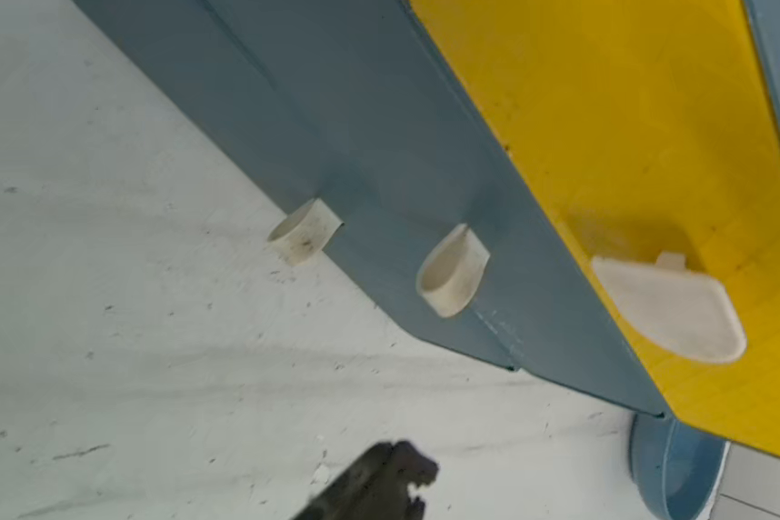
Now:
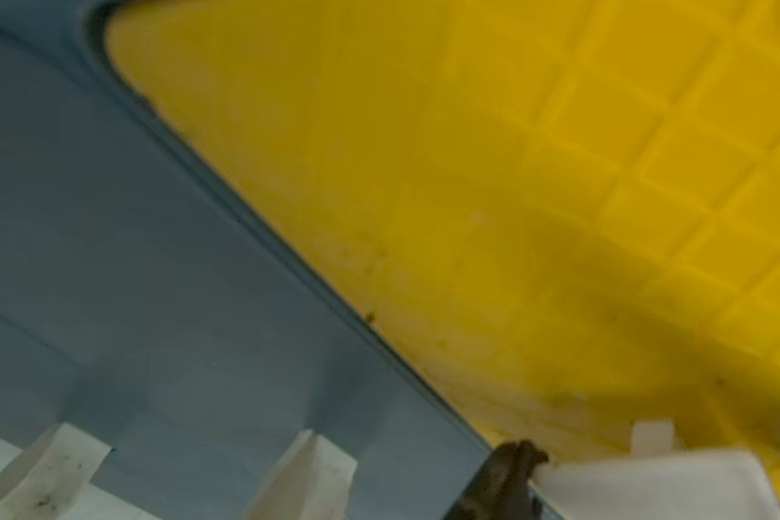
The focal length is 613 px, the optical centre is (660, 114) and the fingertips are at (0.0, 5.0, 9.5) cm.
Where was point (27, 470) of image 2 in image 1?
[298, 222]
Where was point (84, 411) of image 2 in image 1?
[331, 192]
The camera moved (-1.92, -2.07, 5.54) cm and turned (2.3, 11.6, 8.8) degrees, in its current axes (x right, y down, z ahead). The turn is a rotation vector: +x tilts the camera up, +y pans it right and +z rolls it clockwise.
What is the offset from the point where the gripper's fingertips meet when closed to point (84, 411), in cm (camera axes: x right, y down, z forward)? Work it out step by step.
Same point in image 1: (331, 192)
Lens distortion: small, but non-square pixels can throw off triangulation
Depth ≈ 13.5 cm
Right of the camera ≈ -12.8 cm
Down from the camera ≈ 6.1 cm
From the fingertips = (right, down, depth) − fingertips = (-12.8, 6.1, 13.5) − (0.0, 5.0, 9.5) = (-12.8, 1.1, 4.0) cm
Between the fingers? no
